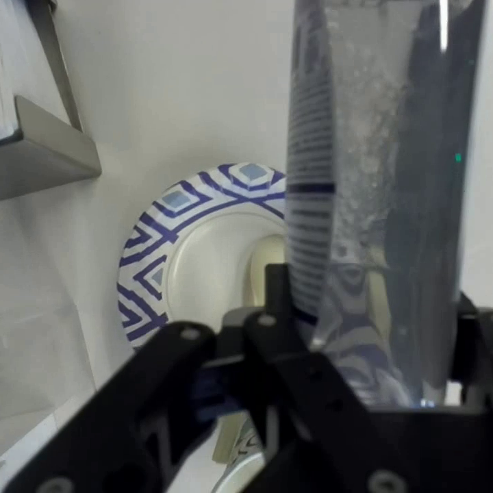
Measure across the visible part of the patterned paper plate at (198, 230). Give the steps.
Real size ≈ 13.2 cm
Edges: (135, 347), (250, 163)
Size in the image = √((250 - 135)² + (347 - 163)²) = 217 px
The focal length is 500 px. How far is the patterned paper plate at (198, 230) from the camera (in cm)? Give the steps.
Distance from the camera = focal length · real size / size in the image = 500 · 13.2 / 217 = 30.4 cm
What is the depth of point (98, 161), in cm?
33.6
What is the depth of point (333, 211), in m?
0.13
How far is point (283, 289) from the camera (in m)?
0.15
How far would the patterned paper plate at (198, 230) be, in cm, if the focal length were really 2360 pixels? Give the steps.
Distance from the camera = focal length · real size / size in the image = 2360 · 13.2 / 217 = 143.6 cm
